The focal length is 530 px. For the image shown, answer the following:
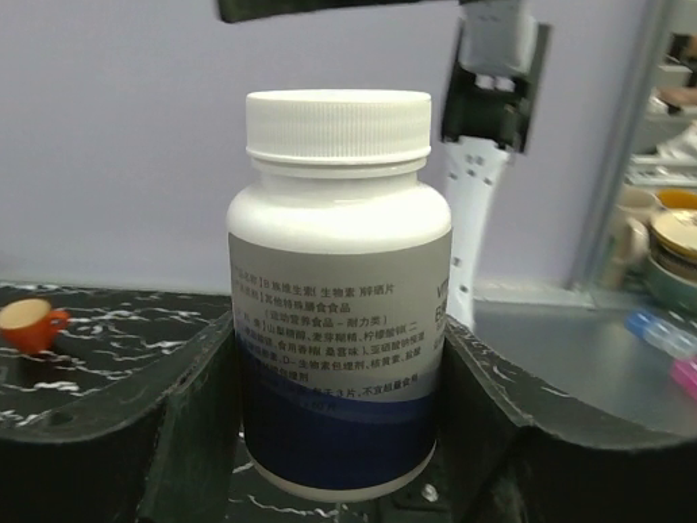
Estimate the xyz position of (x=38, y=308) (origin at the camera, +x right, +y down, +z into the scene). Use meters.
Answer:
(-0.404, 0.062, 0.679)

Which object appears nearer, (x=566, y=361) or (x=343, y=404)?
(x=343, y=404)

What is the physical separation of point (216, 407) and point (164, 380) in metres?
0.018

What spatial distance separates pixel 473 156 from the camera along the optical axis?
500 millimetres

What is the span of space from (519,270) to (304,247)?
788mm

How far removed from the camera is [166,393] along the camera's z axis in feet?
0.284

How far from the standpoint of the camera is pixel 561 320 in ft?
2.495

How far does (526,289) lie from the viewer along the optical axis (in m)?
0.824

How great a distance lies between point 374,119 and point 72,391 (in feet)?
2.159

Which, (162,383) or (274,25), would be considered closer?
(162,383)

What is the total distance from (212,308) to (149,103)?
0.305m

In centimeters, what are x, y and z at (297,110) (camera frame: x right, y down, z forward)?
(-0.9, -2.7, 9.5)

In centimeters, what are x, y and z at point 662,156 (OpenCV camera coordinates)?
(77.9, -26.1, 129.7)

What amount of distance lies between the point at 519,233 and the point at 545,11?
1.015ft

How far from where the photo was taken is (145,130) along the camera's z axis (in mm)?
752

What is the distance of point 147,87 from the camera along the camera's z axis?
718mm

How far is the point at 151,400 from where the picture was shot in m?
0.084

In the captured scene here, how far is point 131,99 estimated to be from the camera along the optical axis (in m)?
0.729

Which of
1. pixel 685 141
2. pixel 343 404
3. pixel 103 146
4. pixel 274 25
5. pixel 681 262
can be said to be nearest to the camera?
pixel 343 404

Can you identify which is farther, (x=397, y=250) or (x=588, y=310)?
(x=588, y=310)

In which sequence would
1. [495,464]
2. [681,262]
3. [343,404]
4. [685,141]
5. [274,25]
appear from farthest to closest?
1. [685,141]
2. [681,262]
3. [274,25]
4. [343,404]
5. [495,464]

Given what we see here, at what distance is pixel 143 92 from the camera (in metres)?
0.723

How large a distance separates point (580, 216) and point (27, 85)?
81.7 centimetres
